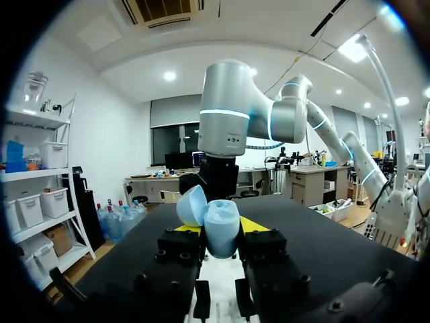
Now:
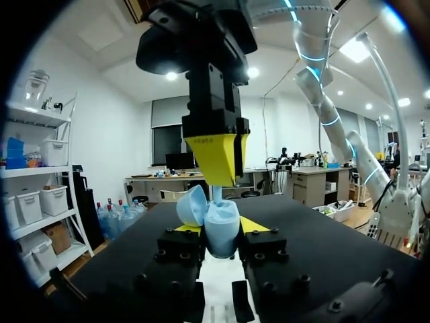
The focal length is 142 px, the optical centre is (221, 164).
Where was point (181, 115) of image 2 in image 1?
[179, 115]
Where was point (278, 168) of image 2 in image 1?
[277, 167]
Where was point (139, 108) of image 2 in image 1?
[137, 108]
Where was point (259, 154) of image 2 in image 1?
[257, 153]
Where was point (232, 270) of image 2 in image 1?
[234, 268]
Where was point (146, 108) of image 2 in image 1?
[145, 108]
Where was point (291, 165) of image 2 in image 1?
[289, 165]
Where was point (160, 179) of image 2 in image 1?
[159, 179]
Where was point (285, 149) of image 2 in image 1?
[283, 148]
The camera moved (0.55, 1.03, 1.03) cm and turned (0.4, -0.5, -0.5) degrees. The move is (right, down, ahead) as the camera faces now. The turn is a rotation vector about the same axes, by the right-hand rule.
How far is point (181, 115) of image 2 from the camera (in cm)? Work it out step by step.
Match in image 1: (179, 115)
Lens distortion: small
Corrected for the turn = (179, 115) rotated by (-0.4, 0.5, 0.5) degrees = (181, 116)
Shift in y = 116 - 115 = 1 px, too small to triangulate
Depth by eye: about 285.5 cm
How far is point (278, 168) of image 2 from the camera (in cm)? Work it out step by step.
Match in image 1: (277, 167)
Lens distortion: small
Corrected for the turn = (277, 167) rotated by (-0.4, 0.5, 0.5) degrees = (278, 168)
Shift in x = 278 - 278 = 0 px, too small to triangulate
Depth by eye: about 225.9 cm
